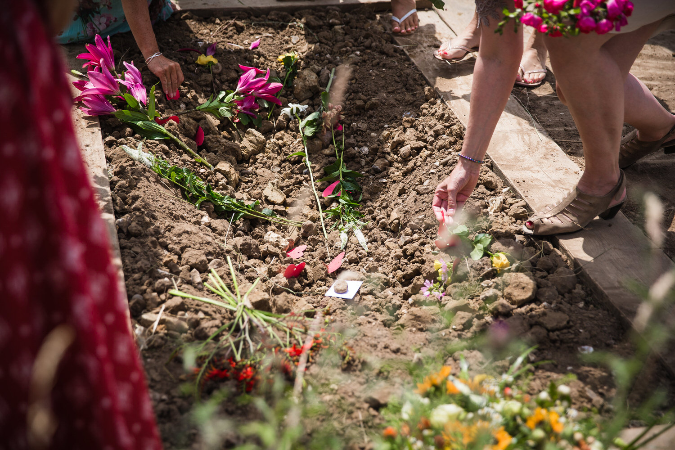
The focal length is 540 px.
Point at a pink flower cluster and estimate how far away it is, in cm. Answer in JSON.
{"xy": [106, 79], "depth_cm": 134.2}
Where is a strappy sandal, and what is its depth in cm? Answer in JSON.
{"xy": [575, 212], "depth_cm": 114.2}
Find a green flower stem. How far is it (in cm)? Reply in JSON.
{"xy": [311, 179], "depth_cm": 141.0}
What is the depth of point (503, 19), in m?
1.044
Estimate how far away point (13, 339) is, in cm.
62.4
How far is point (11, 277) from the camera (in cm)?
61.9
